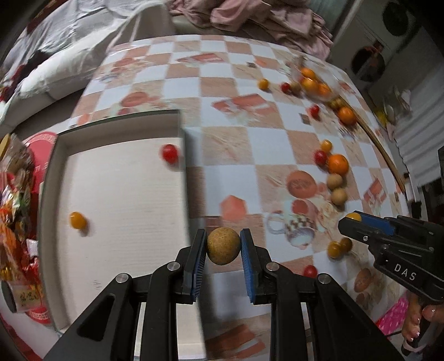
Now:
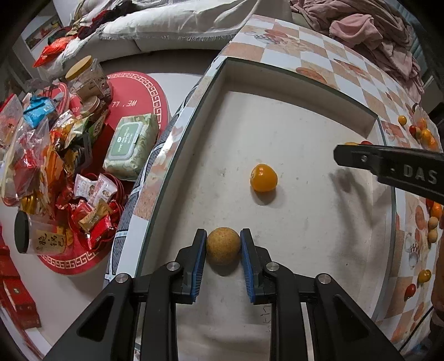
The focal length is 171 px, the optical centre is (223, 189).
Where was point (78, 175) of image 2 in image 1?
[27, 239]
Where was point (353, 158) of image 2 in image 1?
moved
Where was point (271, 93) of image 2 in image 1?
[91, 143]
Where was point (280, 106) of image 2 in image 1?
[95, 153]
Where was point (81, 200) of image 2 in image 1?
[35, 258]
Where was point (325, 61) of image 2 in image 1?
[161, 70]
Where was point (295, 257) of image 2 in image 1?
[109, 267]
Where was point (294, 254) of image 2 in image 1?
[109, 265]
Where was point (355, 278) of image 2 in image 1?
hidden
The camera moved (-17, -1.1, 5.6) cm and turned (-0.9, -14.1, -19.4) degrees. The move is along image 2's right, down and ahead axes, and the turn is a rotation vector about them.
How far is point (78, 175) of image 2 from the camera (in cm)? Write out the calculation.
Match in image 1: (27, 239)
Lens distortion: too large to triangulate
Depth by eye ≈ 28.8 cm
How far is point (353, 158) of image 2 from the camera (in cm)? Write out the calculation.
Match in image 1: it moved, so can't triangulate
Depth by eye ≈ 10.9 cm
